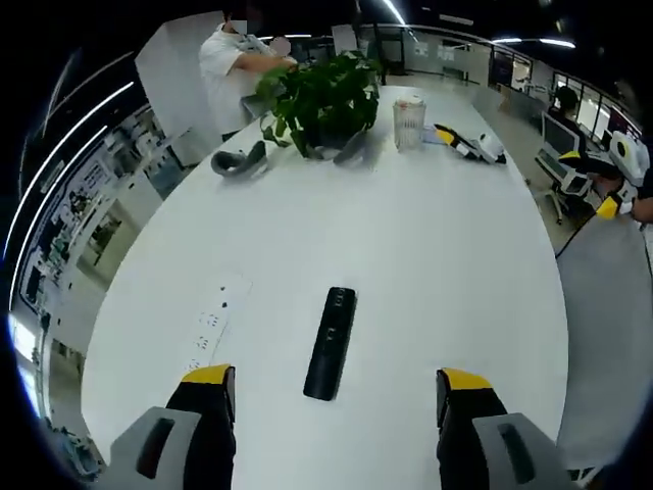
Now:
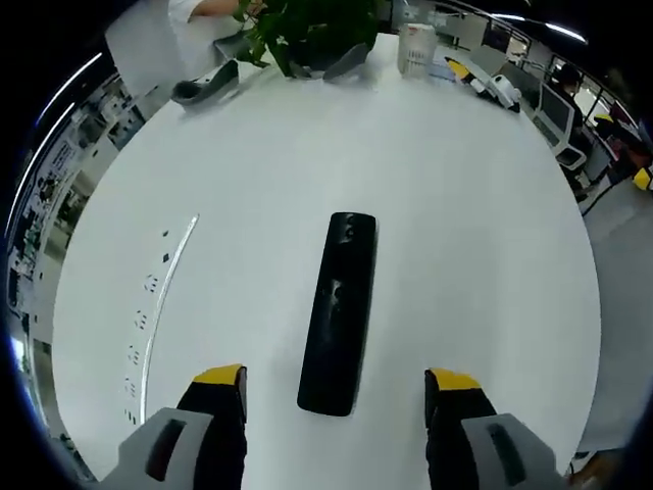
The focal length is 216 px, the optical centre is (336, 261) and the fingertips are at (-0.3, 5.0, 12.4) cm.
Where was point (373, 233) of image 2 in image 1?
[353, 301]
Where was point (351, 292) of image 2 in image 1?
[337, 335]
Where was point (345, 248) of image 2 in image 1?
[336, 309]
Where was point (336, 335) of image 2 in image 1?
[327, 359]
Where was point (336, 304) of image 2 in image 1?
[328, 340]
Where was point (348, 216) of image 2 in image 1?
[339, 290]
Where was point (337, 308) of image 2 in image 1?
[328, 343]
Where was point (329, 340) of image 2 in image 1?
[323, 359]
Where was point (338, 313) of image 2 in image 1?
[329, 346]
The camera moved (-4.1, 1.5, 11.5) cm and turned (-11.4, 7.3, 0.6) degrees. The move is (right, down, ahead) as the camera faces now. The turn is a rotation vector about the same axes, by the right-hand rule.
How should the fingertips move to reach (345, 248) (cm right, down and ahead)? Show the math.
Match in image 1: (336, 309)
Lens distortion: small
With the camera's turn undone = (336, 309) rotated by (11.4, -7.3, -0.6) degrees = (309, 266)
Disparity in x = 309 - 345 = -36 px
Pixels from centre = 309 - 336 = -27 px
Depth = (focal length * move right - pixels from centre * move ahead) / disparity = (216 * (-4.1) - (-27) * 11.5) / (-36) = (-885.6 - (-310.5)) / (-36) = -575.1 / (-36) = 16.0 cm
Right of the camera = (x - centre x) * depth / focal length = (345 - 336) * 16.0 / 216 = 0.7 cm
Down from the camera = (y - centre y) * depth / focal length = (248 - 261) * 16.0 / 216 = -1.0 cm
From the fingertips = (right, down, depth) - fingertips = (0.7, -1.0, 16.0) - (-0.3, 5.0, 12.4) = (1.0, -6.0, 3.6) cm
Between the fingers? no
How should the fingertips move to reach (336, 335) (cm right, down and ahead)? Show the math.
Match in image 1: (327, 359)
Lens distortion: small
With the camera's turn undone = (327, 359) rotated by (11.4, -7.3, -0.6) degrees = (301, 312)
Disparity in x = 301 - 336 = -35 px
Pixels from centre = 301 - 336 = -35 px
Depth = (focal length * move right - pixels from centre * move ahead) / disparity = (216 * (-4.1) - (-35) * 11.5) / (-35) = (-885.6 - (-402.5)) / (-35) = -483.1 / (-35) = 13.8 cm
Right of the camera ≈ -0.1 cm
Down from the camera ≈ 4.9 cm
From the fingertips = (right, down, depth) - fingertips = (-0.1, 4.9, 13.8) - (-0.3, 5.0, 12.4) = (0.2, -0.1, 1.4) cm
Between the fingers? maybe
